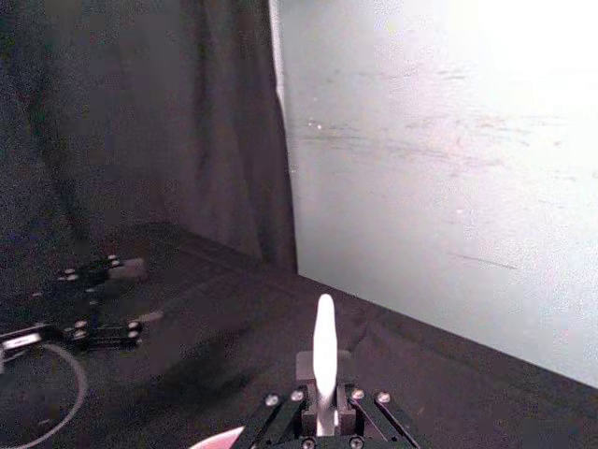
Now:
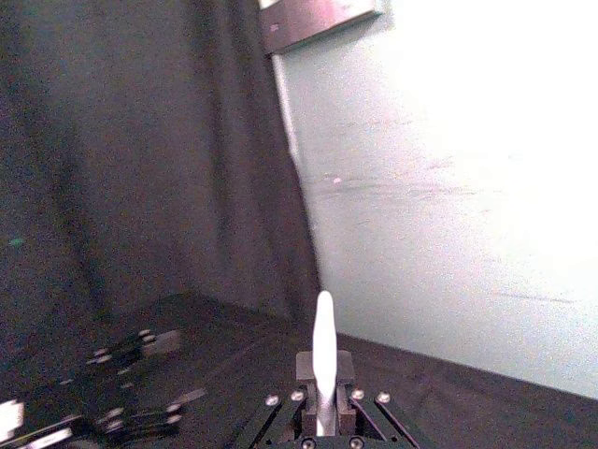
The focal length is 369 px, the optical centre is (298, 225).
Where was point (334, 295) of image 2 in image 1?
[305, 238]
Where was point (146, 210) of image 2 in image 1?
[125, 136]
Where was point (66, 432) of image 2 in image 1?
[37, 336]
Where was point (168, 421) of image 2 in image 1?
[128, 335]
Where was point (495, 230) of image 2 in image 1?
[459, 195]
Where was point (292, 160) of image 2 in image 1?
[278, 101]
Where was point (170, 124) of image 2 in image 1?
[154, 49]
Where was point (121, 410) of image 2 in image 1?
[86, 322]
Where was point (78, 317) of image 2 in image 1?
[54, 234]
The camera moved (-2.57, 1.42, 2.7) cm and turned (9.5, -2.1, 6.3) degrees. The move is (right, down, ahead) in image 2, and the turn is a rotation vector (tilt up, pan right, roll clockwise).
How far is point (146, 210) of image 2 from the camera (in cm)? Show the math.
In image 1: (125, 136)
Lens distortion: small
Corrected for the turn = (125, 136) rotated by (-9.5, 2.1, -6.3) degrees = (140, 217)
Disparity in y = 217 - 210 = 7 px, too small to triangulate
Depth ≈ 74.6 cm
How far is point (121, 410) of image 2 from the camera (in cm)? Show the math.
In image 1: (86, 322)
Lens distortion: small
Corrected for the turn = (86, 322) rotated by (-9.5, 2.1, -6.3) degrees = (106, 412)
Disparity in x = 106 - 121 = -15 px
Pixels from centre = 106 - 298 = -192 px
Depth = (focal length × move right - pixels from centre × move ahead) / disparity = (369 × (-2.57) - (-192) × 2.7) / (-15) = (-948.33 - (-518.4)) / (-15) = -429.93 / (-15) = 28.7 cm
